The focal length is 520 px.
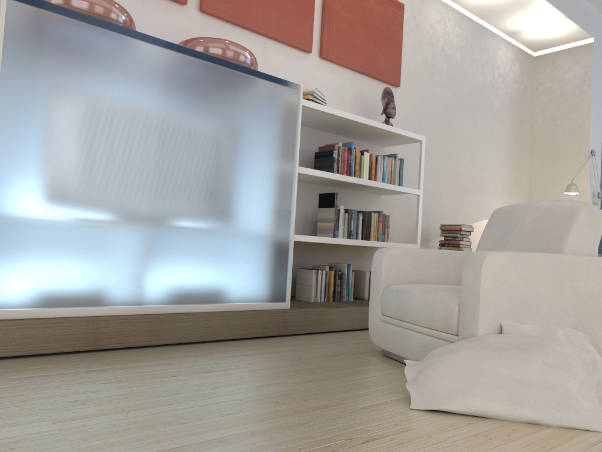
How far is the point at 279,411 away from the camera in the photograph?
5.59ft

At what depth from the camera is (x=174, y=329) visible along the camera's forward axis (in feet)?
8.78

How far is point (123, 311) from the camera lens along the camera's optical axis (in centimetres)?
253

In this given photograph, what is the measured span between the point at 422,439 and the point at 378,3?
4.13m

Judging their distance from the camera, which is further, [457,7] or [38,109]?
[457,7]

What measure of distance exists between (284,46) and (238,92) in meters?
1.27

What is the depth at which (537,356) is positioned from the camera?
6.16ft

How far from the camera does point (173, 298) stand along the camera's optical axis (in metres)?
2.70

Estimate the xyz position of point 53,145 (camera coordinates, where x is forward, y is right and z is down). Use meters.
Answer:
(2.32, -1.10, -0.36)

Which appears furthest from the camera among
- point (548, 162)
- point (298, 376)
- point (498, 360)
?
point (548, 162)

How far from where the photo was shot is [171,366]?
2226 millimetres

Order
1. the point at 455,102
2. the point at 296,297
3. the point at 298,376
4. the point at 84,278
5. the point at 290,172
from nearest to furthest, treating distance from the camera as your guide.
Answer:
the point at 298,376 → the point at 84,278 → the point at 290,172 → the point at 296,297 → the point at 455,102

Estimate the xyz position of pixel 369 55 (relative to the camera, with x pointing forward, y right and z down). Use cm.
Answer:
(462, 61, -151)

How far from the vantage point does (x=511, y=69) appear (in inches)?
249

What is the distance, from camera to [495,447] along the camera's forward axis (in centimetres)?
149

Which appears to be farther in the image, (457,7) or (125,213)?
(457,7)

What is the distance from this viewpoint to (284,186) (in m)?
3.18

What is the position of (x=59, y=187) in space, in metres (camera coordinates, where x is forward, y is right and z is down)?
(2.34, -1.09, -0.17)

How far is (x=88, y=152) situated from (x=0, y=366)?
99cm

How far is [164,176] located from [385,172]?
2079 mm

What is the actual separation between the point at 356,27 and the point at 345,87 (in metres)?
0.54

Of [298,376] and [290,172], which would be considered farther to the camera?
[290,172]

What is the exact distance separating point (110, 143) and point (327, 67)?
7.75 feet
